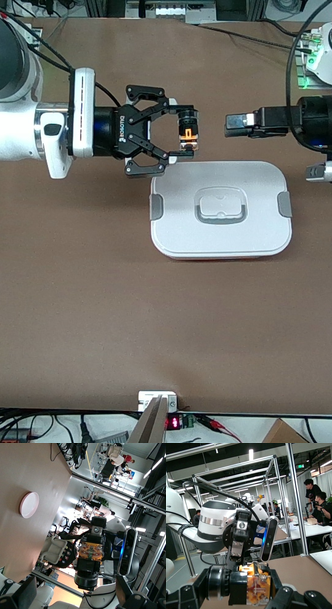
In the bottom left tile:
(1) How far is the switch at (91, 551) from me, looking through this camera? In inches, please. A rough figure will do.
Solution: 13 in
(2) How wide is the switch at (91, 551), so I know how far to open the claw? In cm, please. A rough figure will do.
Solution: 4 cm
